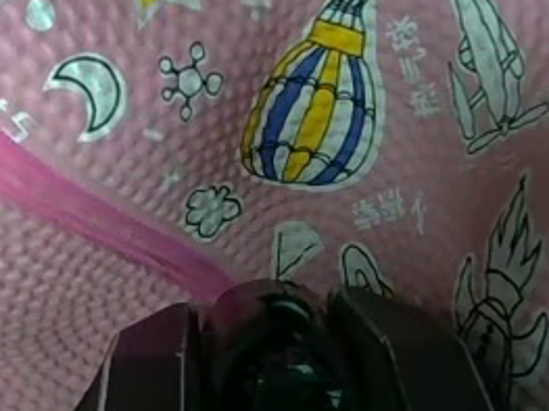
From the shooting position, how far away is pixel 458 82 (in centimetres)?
9.0

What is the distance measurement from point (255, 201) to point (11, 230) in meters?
0.031

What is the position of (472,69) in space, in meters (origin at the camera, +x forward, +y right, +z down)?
(0.087, 0.020, -0.014)

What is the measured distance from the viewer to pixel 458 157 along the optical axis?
0.303ft

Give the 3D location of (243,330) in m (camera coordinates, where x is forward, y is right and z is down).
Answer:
(0.084, -0.003, 0.013)

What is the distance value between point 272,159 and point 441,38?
2.4cm

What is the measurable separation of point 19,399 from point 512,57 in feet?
0.227

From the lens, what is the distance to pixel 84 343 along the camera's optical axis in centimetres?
10.2

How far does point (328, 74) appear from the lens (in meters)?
0.096

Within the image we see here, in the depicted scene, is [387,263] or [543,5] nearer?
[543,5]

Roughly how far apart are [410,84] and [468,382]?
34 mm

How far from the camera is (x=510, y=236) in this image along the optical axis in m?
0.085

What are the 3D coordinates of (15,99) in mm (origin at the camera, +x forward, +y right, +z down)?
(80, -26, -11)

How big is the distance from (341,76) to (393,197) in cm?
1.6

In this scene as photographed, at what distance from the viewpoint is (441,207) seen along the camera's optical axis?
96mm

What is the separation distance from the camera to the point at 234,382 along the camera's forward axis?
82 millimetres

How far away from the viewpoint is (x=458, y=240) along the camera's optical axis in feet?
0.308

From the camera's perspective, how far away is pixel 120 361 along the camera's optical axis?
0.249 feet
